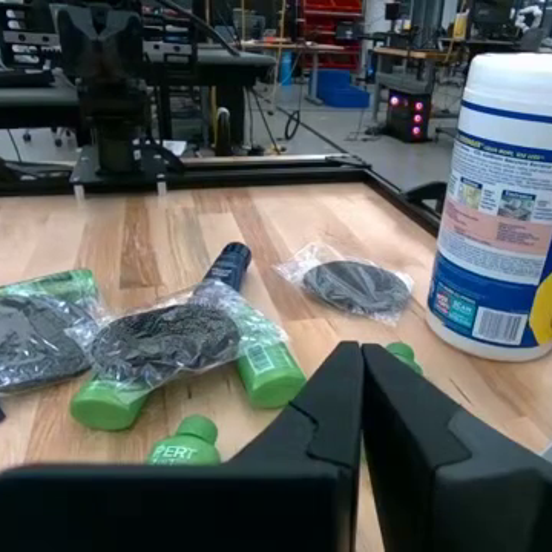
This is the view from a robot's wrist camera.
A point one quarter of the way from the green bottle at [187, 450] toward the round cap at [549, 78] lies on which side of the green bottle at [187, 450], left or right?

right

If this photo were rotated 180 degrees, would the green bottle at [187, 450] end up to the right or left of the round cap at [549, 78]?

right

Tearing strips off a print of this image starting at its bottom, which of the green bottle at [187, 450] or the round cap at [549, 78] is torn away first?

the green bottle

